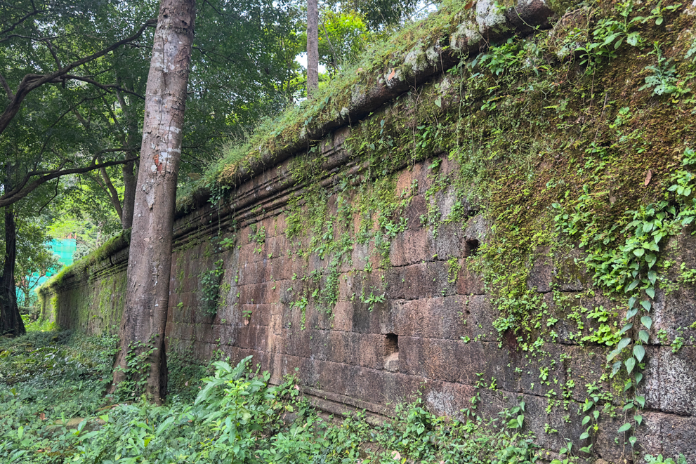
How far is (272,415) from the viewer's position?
14.5ft

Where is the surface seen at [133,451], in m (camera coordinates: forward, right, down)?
(3.26, -1.51, 1.55)

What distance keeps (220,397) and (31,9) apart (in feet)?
30.5

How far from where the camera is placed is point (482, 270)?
9.38 ft

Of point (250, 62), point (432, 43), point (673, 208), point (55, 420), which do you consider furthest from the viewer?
point (250, 62)

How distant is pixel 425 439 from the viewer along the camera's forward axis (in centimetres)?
301

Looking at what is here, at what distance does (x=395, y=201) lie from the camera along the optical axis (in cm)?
366

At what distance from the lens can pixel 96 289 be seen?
1327 cm

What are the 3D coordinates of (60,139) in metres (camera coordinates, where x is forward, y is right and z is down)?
(9.94, -6.16, -1.99)

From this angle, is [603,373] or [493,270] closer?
[603,373]

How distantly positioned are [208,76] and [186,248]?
560 cm

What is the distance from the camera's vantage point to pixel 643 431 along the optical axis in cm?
208

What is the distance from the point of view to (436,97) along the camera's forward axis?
3243 mm

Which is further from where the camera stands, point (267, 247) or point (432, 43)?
point (267, 247)

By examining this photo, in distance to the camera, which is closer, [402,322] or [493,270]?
[493,270]

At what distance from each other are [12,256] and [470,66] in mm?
16171

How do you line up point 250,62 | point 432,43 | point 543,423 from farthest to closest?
point 250,62, point 432,43, point 543,423

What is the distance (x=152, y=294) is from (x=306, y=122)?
9.71 feet

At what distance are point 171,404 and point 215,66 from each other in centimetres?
832

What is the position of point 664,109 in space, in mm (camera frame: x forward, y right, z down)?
(2159, 1488, -576)

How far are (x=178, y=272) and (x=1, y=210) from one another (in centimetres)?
1042

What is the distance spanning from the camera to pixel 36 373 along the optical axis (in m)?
6.72

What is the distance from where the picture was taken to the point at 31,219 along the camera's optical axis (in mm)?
17900
